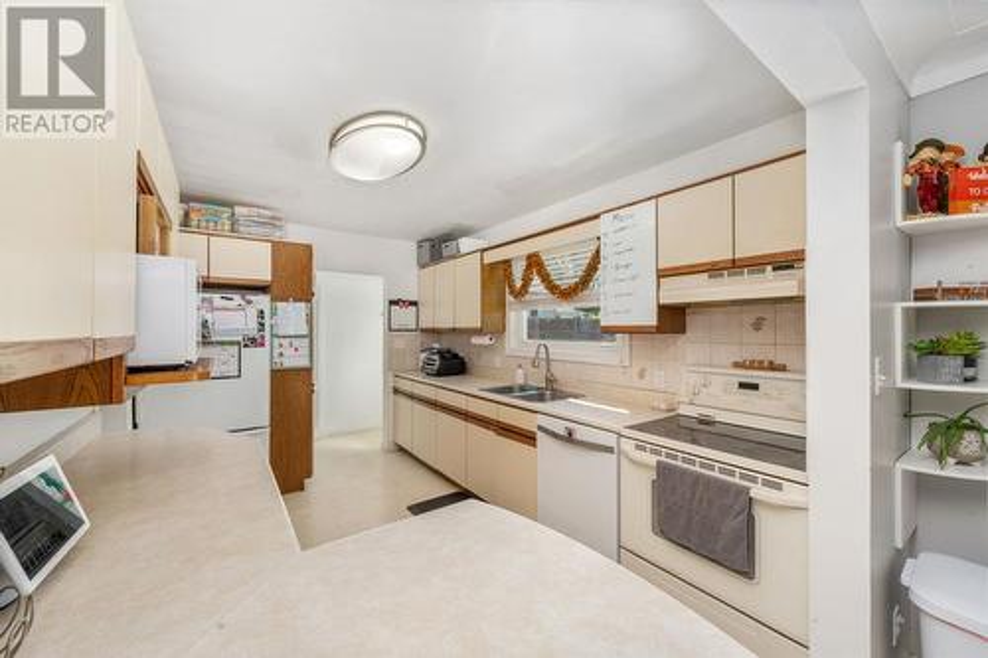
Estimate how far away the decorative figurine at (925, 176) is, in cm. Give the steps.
Endpoints: (924, 139), (926, 215)
True size: about 28.6 cm
Size in pixels = sqrt((926 - 924)^2 + (215 - 139)^2) = 76 px
Focal length: about 400 px
Distance = focal length * true size / size in pixels = 400 * 28.6 / 76 = 150.5 cm
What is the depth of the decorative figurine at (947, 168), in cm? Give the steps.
Endpoints: (956, 143), (941, 213)
True size: about 26.6 cm
Size in pixels = sqrt((956 - 941)^2 + (213 - 143)^2) = 72 px
Distance = focal length * true size / size in pixels = 400 * 26.6 / 72 = 147.8 cm
